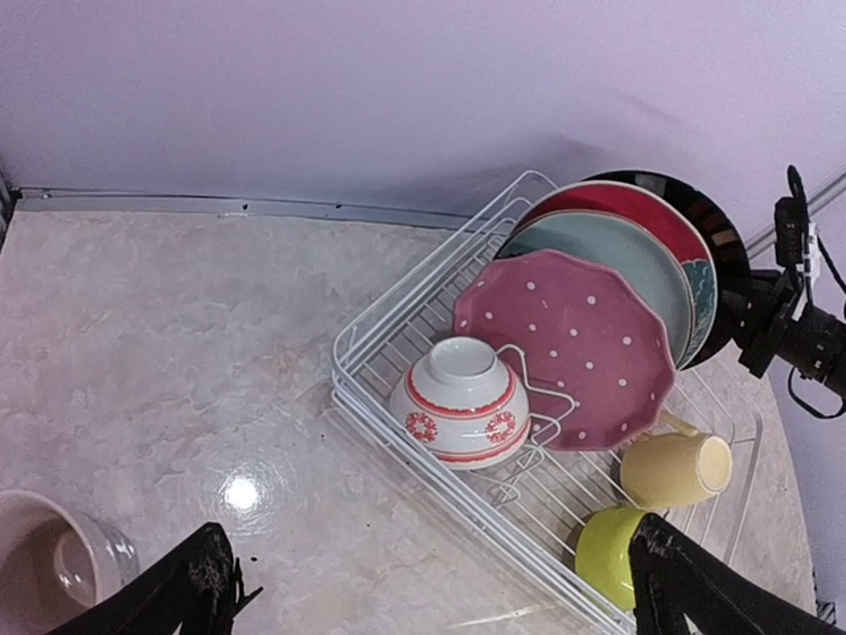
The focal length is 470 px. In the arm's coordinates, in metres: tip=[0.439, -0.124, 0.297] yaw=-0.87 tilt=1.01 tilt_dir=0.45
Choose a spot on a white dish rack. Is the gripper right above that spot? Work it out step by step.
White dish rack: at (530, 503)
Spot straight below the gripper: (293, 551)
Offset right in the picture ≈ 0.220 m
Offset up in the picture ≈ 0.046 m
Picture right, in the arm's axes = (cos(yaw), sin(yaw)) = (cos(-0.87), sin(-0.87)) = (0.645, -0.764)
Picture up, in the arm's axes = (-sin(yaw), cos(yaw)) = (0.764, 0.645)
Move = offset right × picture right + offset up × picture up = 0.220 × (0.645, -0.764) + 0.046 × (0.764, 0.645) = (0.177, -0.138) m
Goal = tip + move = (0.439, -0.124) + (0.177, -0.138) = (0.616, -0.262) m
Distance to move = √(0.177² + (-0.138)²) = 0.224 m
Lined up (within 0.02 m)? 0.224 ≥ 0.02, so no
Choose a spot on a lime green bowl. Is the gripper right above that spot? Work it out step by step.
Lime green bowl: at (603, 568)
Spot straight below the gripper: (293, 551)
Offset right in the picture ≈ 0.258 m
Offset up in the picture ≈ -0.024 m
Picture right, in the arm's axes = (cos(yaw), sin(yaw)) = (cos(-0.87), sin(-0.87)) = (0.645, -0.764)
Picture up, in the arm's axes = (-sin(yaw), cos(yaw)) = (0.764, 0.645)
Move = offset right × picture right + offset up × picture up = 0.258 × (0.645, -0.764) + (-0.024) × (0.764, 0.645) = (0.148, -0.213) m
Goal = tip + move = (0.439, -0.124) + (0.148, -0.213) = (0.587, -0.337) m
Distance to move = √(0.148² + (-0.213)²) = 0.259 m
Lined up (within 0.02 m)? 0.259 ≥ 0.02, so no
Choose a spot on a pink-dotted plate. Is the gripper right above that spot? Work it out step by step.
Pink-dotted plate: at (595, 344)
Spot straight below the gripper: (293, 551)
Offset right in the picture ≈ 0.207 m
Offset up in the picture ≈ 0.152 m
Picture right, in the arm's axes = (cos(yaw), sin(yaw)) = (cos(-0.87), sin(-0.87)) = (0.645, -0.764)
Picture up, in the arm's axes = (-sin(yaw), cos(yaw)) = (0.764, 0.645)
Move = offset right × picture right + offset up × picture up = 0.207 × (0.645, -0.764) + 0.152 × (0.764, 0.645) = (0.250, -0.060) m
Goal = tip + move = (0.439, -0.124) + (0.250, -0.060) = (0.689, -0.184) m
Distance to move = √(0.250² + (-0.060)²) = 0.257 m
Lined up (within 0.02 m)? 0.257 ≥ 0.02, so no
